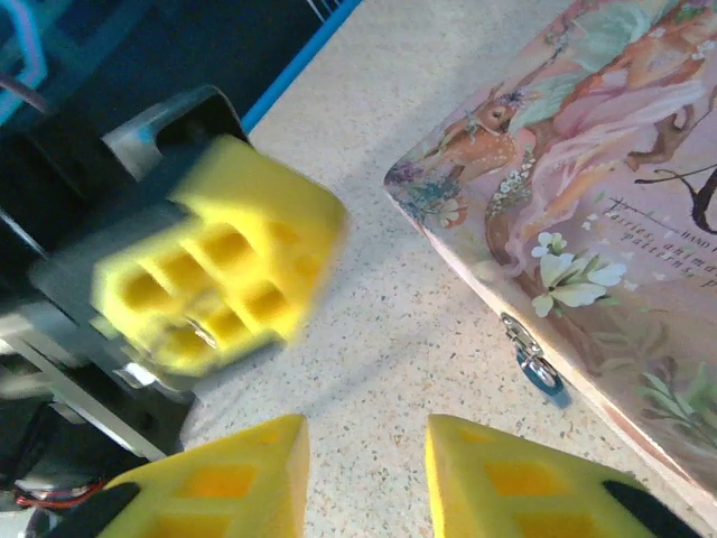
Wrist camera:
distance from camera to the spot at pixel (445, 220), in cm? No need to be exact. About 20 cm
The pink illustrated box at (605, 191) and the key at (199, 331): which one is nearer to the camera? The key
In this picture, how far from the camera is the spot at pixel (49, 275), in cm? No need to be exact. About 10 cm
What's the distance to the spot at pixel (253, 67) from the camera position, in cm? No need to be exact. About 65 cm
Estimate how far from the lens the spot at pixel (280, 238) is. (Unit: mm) About 109 mm
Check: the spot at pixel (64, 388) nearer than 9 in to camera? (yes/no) Yes
